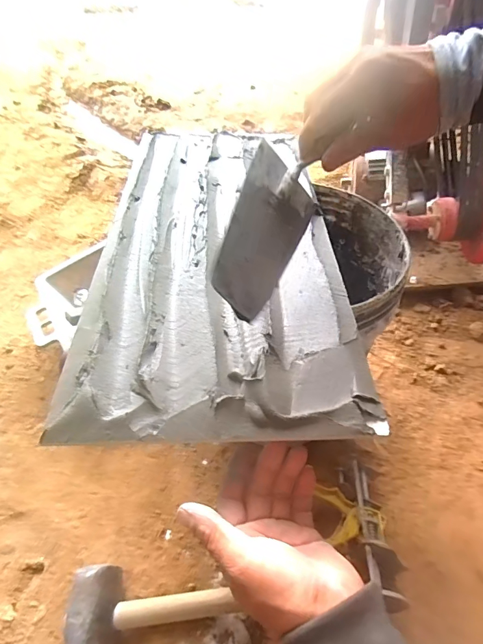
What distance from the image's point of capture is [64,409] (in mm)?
317

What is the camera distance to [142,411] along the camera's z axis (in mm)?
319

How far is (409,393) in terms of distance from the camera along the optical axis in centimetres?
77.4

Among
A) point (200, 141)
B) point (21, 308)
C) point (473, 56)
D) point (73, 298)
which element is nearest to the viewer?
point (473, 56)

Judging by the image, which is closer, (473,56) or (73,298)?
(473,56)

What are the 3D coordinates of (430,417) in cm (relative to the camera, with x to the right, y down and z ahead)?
(35.1, 17.8, 74.3)

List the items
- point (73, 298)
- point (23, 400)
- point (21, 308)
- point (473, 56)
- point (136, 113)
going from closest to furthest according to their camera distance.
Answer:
point (473, 56), point (23, 400), point (73, 298), point (21, 308), point (136, 113)

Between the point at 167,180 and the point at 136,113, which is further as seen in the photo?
the point at 136,113

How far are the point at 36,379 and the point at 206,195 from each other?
608 millimetres

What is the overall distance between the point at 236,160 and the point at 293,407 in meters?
0.451

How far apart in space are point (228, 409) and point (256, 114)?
2.226 metres

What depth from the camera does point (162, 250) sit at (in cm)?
46.2

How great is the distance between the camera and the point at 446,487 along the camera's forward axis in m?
0.656

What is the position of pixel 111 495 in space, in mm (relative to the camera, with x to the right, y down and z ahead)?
(-214, 286, 663)

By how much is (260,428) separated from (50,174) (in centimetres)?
185.9

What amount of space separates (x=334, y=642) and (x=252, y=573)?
5.8cm

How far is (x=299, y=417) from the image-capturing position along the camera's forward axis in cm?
31.3

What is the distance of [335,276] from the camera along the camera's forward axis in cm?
43.9

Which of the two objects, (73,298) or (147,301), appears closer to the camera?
(147,301)

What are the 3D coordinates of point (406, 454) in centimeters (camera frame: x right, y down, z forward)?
(28.4, 22.9, 69.2)

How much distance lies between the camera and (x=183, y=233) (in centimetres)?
50.6

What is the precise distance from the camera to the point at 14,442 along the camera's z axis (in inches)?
30.24

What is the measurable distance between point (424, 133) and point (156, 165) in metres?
0.423
